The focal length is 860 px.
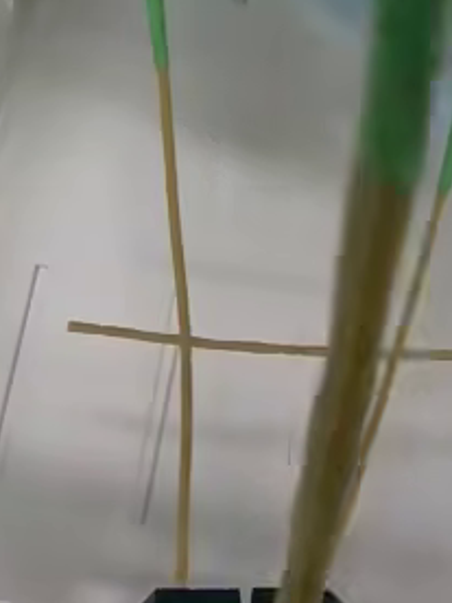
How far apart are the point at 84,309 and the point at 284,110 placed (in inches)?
3.86

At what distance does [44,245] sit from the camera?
29.5 centimetres

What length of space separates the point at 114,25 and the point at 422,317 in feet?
0.494

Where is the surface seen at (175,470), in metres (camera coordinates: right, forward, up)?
(-0.016, 0.287, -0.054)

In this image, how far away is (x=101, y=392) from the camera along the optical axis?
29.0 centimetres

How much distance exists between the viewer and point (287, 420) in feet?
0.944

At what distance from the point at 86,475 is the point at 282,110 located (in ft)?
0.458

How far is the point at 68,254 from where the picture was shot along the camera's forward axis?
0.295m

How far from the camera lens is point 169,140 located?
29.7 cm

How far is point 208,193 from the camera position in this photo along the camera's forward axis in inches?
11.65

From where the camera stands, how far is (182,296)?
11.52 inches

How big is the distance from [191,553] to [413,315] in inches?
4.14

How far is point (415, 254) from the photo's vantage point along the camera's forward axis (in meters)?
0.291

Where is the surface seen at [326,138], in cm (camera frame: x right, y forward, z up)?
(3.5, 29.6, 5.7)

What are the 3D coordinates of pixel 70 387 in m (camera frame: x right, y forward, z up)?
(-0.051, 0.290, -0.028)

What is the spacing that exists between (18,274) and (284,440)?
10.5 centimetres

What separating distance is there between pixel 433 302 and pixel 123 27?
5.78 inches

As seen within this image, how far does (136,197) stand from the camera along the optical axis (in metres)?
0.296
